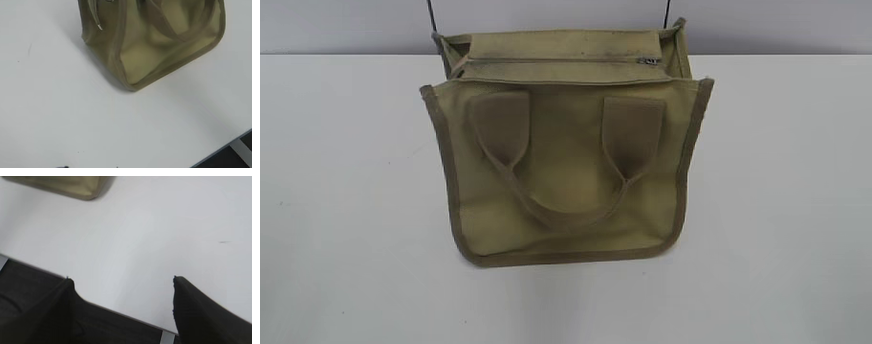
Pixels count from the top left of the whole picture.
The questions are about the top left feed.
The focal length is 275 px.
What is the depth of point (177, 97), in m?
0.431
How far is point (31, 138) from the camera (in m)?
0.382
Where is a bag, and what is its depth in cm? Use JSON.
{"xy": [169, 39], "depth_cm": 42.2}
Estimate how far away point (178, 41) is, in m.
0.407
